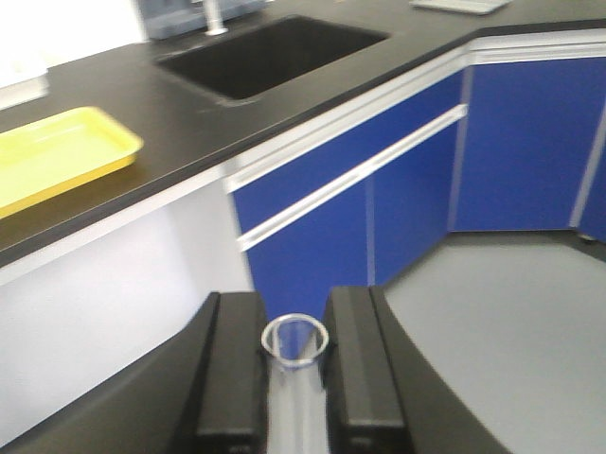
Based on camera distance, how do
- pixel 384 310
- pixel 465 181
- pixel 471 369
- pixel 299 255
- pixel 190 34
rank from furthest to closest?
pixel 465 181, pixel 190 34, pixel 471 369, pixel 299 255, pixel 384 310

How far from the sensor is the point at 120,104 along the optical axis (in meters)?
0.984

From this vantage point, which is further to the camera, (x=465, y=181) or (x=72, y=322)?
(x=465, y=181)

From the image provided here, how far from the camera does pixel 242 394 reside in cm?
8.0

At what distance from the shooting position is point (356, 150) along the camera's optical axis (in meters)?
1.065

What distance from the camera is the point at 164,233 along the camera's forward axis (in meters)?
1.231

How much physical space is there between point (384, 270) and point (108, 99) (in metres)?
0.884

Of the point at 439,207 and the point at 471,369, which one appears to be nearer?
the point at 471,369

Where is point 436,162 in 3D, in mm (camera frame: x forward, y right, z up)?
(1337, 413, 127)

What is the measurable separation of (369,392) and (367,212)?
1136mm

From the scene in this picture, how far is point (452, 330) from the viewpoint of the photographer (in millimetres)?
1339

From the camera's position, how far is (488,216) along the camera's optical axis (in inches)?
59.91

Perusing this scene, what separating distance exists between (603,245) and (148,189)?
148.2 cm

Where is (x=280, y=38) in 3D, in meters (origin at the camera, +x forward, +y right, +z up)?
(1.416, -0.037, 0.512)

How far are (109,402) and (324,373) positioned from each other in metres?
0.043

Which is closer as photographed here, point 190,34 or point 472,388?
point 472,388

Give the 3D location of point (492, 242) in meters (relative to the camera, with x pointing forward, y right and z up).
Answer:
(1.601, 0.684, -0.124)

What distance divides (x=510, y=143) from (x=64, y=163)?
3.842 ft

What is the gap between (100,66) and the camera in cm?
119.7

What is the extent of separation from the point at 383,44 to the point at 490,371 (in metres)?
0.882

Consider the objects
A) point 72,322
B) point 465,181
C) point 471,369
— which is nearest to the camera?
point 72,322

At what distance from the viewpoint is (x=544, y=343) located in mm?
1273

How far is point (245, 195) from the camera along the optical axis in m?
0.893
